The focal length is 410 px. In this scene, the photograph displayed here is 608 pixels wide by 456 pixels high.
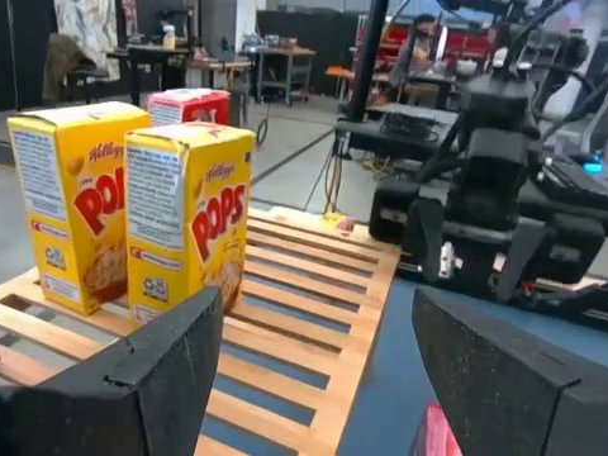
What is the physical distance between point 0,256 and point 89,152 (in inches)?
91.72

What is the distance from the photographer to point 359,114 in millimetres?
1149

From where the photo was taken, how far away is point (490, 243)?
1.242 ft

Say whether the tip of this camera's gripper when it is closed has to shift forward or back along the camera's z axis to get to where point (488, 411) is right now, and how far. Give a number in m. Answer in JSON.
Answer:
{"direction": "back", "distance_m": 0.034}

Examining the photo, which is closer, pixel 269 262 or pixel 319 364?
pixel 319 364

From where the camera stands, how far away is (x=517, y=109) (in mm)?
380

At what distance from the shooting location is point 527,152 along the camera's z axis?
1.142 ft

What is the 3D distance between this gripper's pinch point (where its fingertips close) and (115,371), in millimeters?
59

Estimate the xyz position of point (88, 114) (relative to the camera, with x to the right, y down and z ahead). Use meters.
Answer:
(-0.127, -0.067, 0.234)

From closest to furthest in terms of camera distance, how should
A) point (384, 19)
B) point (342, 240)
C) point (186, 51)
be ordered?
point (342, 240) → point (384, 19) → point (186, 51)

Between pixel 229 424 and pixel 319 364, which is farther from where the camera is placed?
pixel 319 364

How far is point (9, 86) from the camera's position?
170.00 inches

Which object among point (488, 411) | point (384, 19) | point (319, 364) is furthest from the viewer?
point (384, 19)

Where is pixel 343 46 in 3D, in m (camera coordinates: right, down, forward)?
(0.555, -2.574, 5.850)

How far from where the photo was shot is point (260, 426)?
201 millimetres

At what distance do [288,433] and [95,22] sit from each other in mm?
5939

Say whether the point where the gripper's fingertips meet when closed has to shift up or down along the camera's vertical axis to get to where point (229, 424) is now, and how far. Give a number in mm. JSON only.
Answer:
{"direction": "down", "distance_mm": 78}

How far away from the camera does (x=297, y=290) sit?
321mm

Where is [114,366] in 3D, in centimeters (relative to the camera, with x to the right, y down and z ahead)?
(-2.9, 2.2, 6.2)

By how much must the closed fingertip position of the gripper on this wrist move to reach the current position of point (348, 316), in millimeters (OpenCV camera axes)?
(27, 43, 183)

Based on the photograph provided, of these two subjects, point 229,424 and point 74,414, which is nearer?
point 74,414

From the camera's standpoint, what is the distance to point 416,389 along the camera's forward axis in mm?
466

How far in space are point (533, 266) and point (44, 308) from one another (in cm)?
37.9

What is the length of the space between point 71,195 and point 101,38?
5810 millimetres

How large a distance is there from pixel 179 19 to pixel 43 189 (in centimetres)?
427.6

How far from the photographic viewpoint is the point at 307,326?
27.7cm

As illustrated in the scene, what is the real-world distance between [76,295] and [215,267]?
9.4 centimetres
